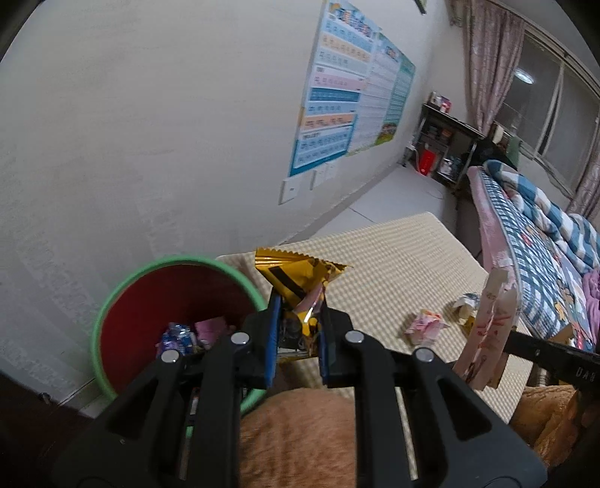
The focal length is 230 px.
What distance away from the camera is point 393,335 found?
309 mm

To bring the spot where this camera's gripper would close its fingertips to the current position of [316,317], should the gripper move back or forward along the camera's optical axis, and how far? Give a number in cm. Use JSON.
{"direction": "back", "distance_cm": 3.6}

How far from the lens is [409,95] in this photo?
127.1 cm

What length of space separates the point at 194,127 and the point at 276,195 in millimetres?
382

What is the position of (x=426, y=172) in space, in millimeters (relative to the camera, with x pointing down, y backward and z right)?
(-711, -2200, 1415)

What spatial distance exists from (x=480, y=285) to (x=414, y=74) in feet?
4.86

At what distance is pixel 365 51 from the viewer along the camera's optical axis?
1.978ft

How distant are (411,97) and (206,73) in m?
1.65

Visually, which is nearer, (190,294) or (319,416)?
(319,416)

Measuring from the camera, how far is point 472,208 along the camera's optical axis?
139.4 cm

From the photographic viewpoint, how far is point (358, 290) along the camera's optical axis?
0.36m

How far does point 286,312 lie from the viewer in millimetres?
101

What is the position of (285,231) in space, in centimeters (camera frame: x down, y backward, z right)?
(-2.3, -91.3, -4.8)

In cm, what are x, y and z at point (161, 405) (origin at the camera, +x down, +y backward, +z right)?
(4.7, -4.3, -3.8)

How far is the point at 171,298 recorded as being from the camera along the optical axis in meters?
0.33

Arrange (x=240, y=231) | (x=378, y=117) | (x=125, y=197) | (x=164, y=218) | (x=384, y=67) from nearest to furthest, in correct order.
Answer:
(x=125, y=197) → (x=164, y=218) → (x=240, y=231) → (x=384, y=67) → (x=378, y=117)

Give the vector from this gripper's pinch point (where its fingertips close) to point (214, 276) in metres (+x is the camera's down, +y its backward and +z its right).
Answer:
(0.021, -0.179, -0.118)

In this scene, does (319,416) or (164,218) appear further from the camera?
(164,218)

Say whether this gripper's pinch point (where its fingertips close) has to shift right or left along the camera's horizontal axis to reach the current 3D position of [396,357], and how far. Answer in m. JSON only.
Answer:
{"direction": "right", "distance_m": 0.035}

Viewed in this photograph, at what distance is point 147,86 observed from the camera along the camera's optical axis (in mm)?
235

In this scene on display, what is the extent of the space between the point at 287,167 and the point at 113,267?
545 mm

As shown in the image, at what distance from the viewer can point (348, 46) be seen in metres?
0.52

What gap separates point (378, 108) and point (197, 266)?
3.620 ft

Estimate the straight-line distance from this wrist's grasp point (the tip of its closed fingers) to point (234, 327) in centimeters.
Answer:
28.8

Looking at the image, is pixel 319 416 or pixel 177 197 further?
pixel 177 197

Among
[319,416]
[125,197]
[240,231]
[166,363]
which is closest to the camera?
[166,363]

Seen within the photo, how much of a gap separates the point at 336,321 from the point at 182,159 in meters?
0.41
